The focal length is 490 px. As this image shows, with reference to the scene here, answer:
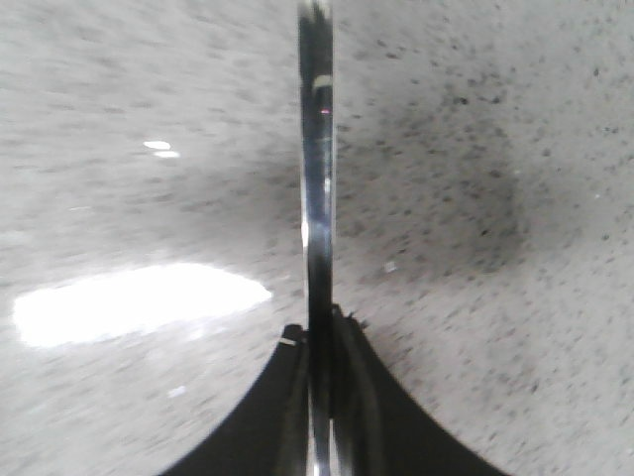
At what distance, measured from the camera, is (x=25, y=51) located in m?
0.157

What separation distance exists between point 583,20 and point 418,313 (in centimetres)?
11.4

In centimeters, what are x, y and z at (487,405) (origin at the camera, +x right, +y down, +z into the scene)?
(6.6, 6.8, 18.7)

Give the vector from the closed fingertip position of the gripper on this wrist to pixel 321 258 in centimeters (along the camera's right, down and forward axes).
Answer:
(-0.1, -2.5, -0.3)

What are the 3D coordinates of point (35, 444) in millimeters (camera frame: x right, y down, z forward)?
(-103, 81, 182)

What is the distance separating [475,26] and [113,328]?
16.2 centimetres

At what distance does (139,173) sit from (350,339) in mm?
101

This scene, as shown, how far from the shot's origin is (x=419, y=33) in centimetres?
16.1

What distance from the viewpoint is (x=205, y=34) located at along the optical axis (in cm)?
15.8

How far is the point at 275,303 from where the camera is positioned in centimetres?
17.6

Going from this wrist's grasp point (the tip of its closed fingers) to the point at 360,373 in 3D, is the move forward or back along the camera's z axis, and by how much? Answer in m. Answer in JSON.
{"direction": "back", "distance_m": 0.029}

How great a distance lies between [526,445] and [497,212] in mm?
93

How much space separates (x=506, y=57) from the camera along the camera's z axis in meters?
0.164

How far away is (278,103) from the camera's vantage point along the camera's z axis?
0.537 ft

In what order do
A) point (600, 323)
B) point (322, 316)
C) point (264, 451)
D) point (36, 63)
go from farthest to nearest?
point (600, 323) → point (36, 63) → point (322, 316) → point (264, 451)

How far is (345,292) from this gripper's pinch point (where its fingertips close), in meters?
0.061

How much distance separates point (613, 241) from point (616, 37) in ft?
0.230

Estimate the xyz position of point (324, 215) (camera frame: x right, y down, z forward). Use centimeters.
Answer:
(0.2, -0.3, 11.2)

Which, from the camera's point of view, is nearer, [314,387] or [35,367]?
[314,387]

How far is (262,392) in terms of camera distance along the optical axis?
0.273ft

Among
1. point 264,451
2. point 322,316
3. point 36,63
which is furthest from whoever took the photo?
point 36,63

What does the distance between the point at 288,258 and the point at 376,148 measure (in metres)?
0.049

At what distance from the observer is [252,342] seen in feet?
0.586

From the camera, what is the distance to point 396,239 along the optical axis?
17.4 cm

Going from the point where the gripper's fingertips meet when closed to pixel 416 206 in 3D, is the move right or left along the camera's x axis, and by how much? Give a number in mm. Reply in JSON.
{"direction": "right", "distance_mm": 33}

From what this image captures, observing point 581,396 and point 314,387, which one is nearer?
point 314,387
